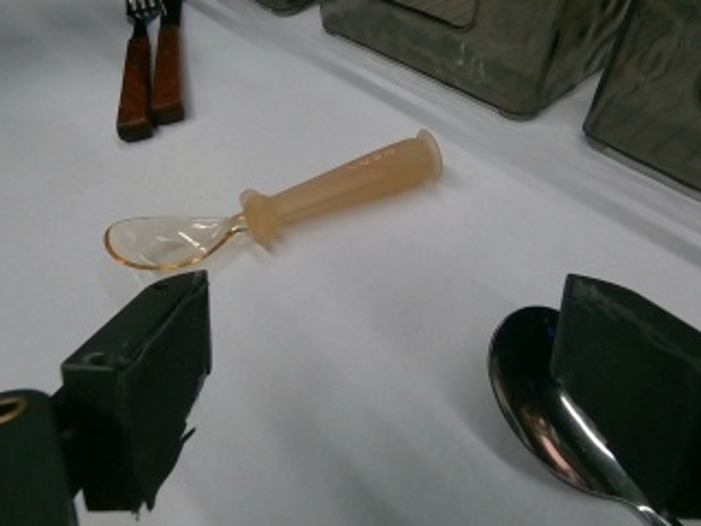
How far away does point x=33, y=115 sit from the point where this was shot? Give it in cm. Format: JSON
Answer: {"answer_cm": 25.5}
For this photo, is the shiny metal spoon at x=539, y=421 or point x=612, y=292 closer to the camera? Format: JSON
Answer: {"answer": "point x=612, y=292"}
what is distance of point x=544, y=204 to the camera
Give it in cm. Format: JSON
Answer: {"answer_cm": 18.5}
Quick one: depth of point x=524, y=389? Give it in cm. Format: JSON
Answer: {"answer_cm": 12.1}
